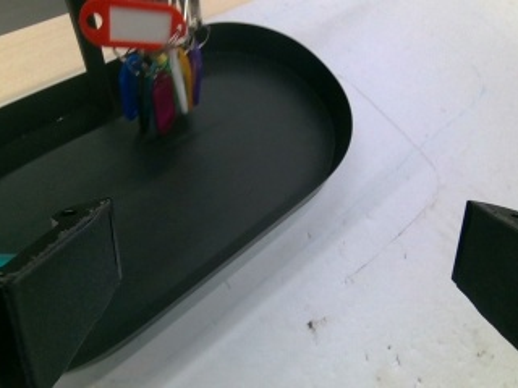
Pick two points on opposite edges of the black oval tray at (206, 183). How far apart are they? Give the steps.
True span ~ 15.7 cm
Edge pixels: (61, 82), (190, 292)
Apparent span = sqrt((190 - 61)**2 + (292 - 82)**2) = 246 px
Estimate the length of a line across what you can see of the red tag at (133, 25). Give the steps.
True span ~ 4.6 cm
Edge pixels: (80, 25), (185, 25)
Apparent span = 185 - 80 = 105 px
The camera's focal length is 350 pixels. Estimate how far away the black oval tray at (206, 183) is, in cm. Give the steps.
Depth = focal length * true span / apparent span = 350 * 15.7 / 246 = 22.3 cm
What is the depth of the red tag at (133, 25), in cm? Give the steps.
Depth = focal length * true span / apparent span = 350 * 4.6 / 105 = 15.3 cm
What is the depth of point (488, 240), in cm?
8.5
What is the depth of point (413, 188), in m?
0.27
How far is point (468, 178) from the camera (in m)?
0.28
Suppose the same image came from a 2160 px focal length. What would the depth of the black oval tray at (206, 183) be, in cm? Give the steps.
Depth = focal length * true span / apparent span = 2160 * 15.7 / 246 = 137.9 cm
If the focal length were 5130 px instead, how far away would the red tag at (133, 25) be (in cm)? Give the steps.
Depth = focal length * true span / apparent span = 5130 * 4.6 / 105 = 224.7 cm
